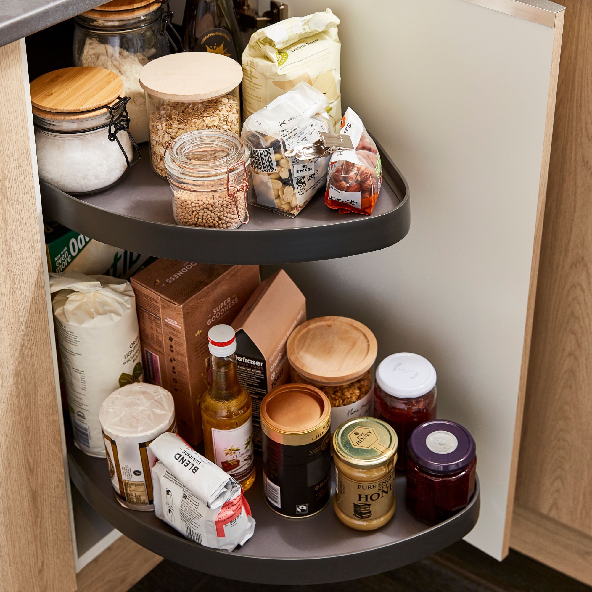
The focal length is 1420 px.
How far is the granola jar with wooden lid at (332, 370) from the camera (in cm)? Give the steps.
Edge pixels: (331, 315), (331, 433)
Physical span ≈ 12.8 cm
Span in pixels = 433 − 315 = 118 px
Distance from the camera = focal length × physical span ÷ span in pixels = 1420 × 12.8 ÷ 118 = 154.0 cm
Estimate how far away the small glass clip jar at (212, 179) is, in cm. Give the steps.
Edge pixels: (207, 129), (207, 227)
Physical span ≈ 9.5 cm
Span in pixels = 227 − 129 = 98 px
Distance from the camera = focal length × physical span ÷ span in pixels = 1420 × 9.5 ÷ 98 = 137.7 cm
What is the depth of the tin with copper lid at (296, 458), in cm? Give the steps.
Edge pixels: (296, 383), (295, 517)
Physical span ≈ 14.1 cm
Span in pixels = √((296 − 295)² + (517 − 383)²) = 134 px
Distance from the camera = focal length × physical span ÷ span in pixels = 1420 × 14.1 ÷ 134 = 149.4 cm
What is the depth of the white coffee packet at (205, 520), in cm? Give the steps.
Edge pixels: (153, 496), (255, 523)
Physical span ≈ 10.7 cm
Span in pixels = √((255 − 153)² + (523 − 496)²) = 106 px
Distance from the camera = focal length × physical span ÷ span in pixels = 1420 × 10.7 ÷ 106 = 143.3 cm
